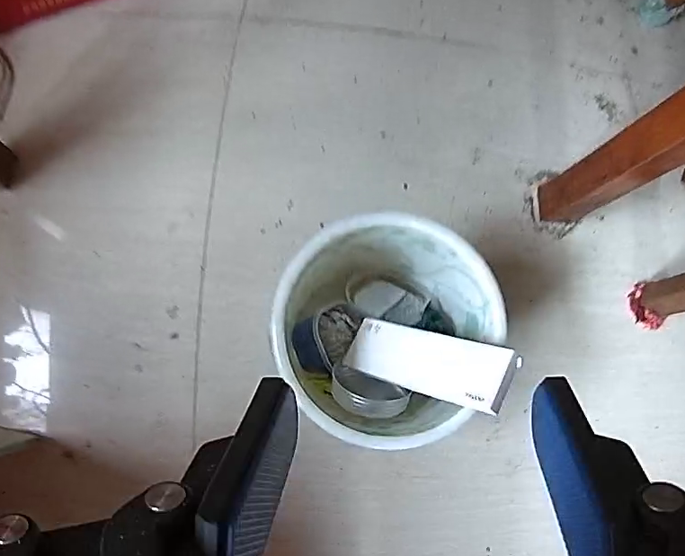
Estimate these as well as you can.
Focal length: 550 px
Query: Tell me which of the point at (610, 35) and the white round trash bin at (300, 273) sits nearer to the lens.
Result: The white round trash bin at (300, 273)
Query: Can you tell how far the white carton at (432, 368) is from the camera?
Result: 400 mm
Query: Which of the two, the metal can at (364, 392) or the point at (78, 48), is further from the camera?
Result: The point at (78, 48)
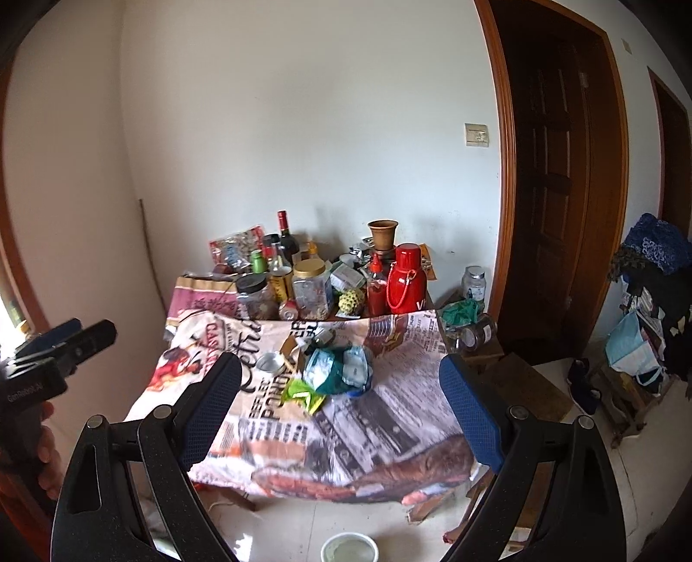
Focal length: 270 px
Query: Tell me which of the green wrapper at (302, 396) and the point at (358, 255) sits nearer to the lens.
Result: The green wrapper at (302, 396)
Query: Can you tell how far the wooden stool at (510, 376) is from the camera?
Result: 737 mm
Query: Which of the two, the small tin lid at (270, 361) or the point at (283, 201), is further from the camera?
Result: The point at (283, 201)
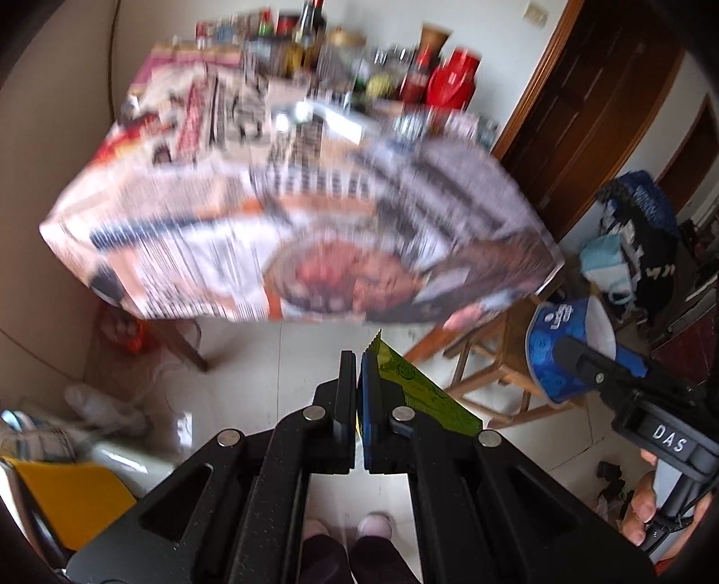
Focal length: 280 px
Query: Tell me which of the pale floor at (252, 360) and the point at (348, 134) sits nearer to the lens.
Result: The point at (348, 134)
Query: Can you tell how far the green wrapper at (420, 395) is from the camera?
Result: 123 mm
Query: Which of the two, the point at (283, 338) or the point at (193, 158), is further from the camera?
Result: The point at (283, 338)
